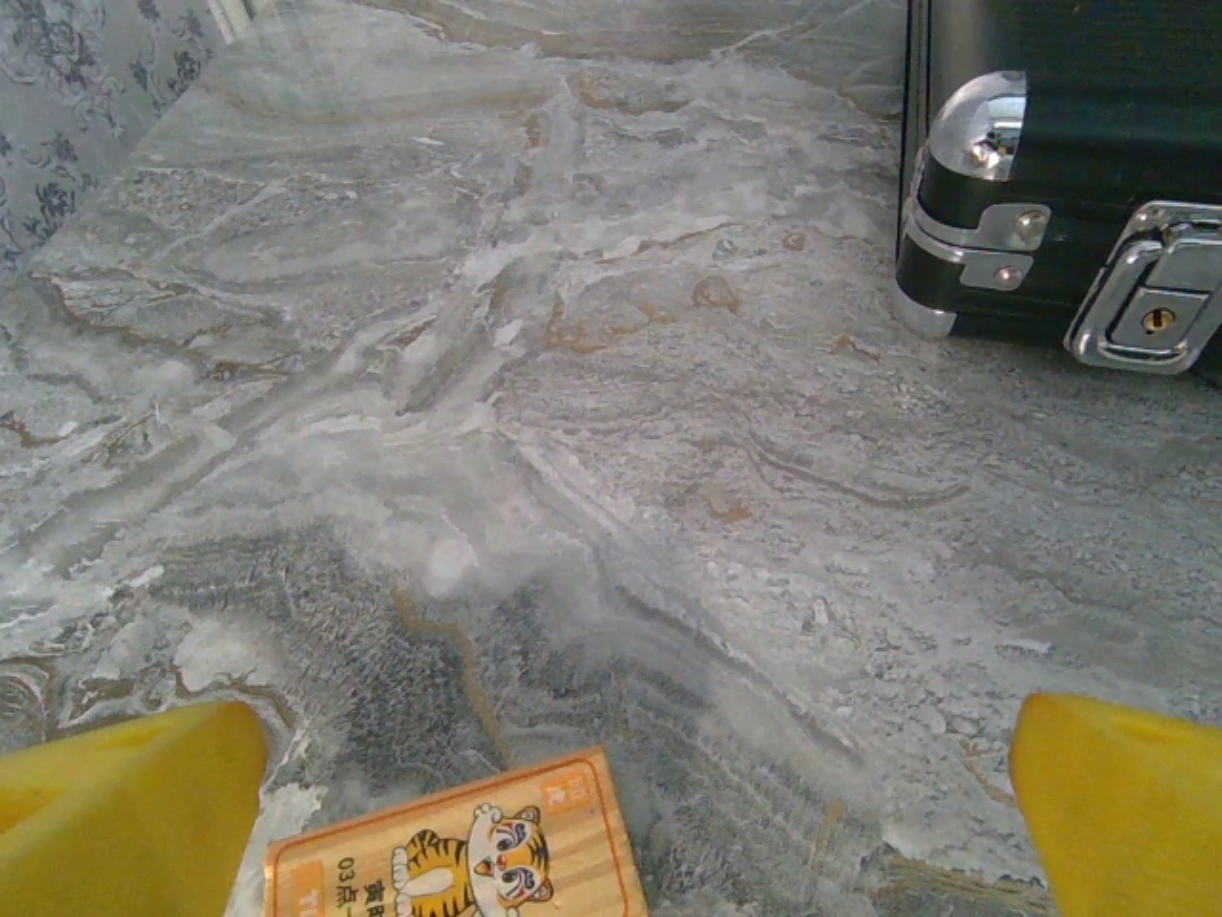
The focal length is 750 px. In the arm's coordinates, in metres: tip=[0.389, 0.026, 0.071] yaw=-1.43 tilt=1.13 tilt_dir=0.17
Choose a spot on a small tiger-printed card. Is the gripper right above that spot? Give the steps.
Small tiger-printed card: pixel (527, 841)
Going straight down, the gripper lands at: (646, 841)
Error right in the image ≈ -0.020 m
Error up in the image ≈ -0.003 m
Image right, in the arm's axes = (cos(yaw), sin(yaw)) = (cos(-1.43), sin(-1.43)) = (0.140, -0.990)
Image up, in the arm's axes = (-sin(yaw), cos(yaw)) = (0.990, 0.140)
Move = error right × image right + error up × image up = -0.020 × (0.140, -0.990) + (-0.003) × (0.990, 0.140) = (-0.006, 0.019) m
Goal = tip + move = (0.389, 0.026) + (-0.006, 0.019) = (0.383, 0.045) m
Length of the move = √((-0.006)² + 0.019²) = 0.01992 m
Lined up (within 0.02 m)? 0.01992 < 0.02, so yes
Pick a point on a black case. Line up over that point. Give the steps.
Black case: pixel (1062, 180)
Going straight down, the gripper lands at: (646, 841)
Error right in the image ≈ 0.087 m
Error up in the image ≈ 0.106 m
Image right, in the arm's axes = (cos(yaw), sin(yaw)) = (cos(-1.43), sin(-1.43)) = (0.140, -0.990)
Image up, in the arm's axes = (-sin(yaw), cos(yaw)) = (0.990, 0.140)
Move = error right × image right + error up × image up = 0.087 × (0.140, -0.990) + 0.106 × (0.990, 0.140) = (0.117, -0.071) m
Goal = tip + move = (0.389, 0.026) + (0.117, -0.071) = (0.506, -0.045) m
Length of the move = √(0.117² + (-0.071)²) = 0.137 m
Lined up already (within 0.02 m)? 0.137 ≥ 0.02, so no
